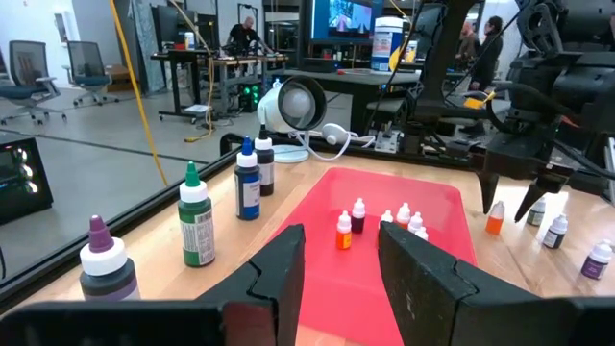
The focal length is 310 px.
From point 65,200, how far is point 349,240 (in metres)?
2.40

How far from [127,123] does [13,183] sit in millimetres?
2256

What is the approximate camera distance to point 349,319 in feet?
0.87

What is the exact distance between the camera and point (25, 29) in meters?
3.67

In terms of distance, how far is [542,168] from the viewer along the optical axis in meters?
0.38

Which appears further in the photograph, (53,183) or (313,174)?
(53,183)

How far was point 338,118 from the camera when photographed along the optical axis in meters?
1.18

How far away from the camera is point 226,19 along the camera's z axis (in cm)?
391.7

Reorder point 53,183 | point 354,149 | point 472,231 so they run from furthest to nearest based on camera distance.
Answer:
point 53,183 → point 354,149 → point 472,231

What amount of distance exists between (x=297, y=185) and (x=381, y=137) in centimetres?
34.7

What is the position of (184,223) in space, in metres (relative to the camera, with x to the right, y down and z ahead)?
(-0.133, 0.049, 0.329)

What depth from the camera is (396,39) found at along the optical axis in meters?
1.17

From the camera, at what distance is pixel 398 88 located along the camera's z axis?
1097mm

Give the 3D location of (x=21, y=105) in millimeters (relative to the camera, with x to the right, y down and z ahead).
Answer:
(-3238, -805, 3455)

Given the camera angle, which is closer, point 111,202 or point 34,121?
point 111,202

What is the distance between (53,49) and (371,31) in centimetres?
450.1

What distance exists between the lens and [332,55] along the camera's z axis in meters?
1.25
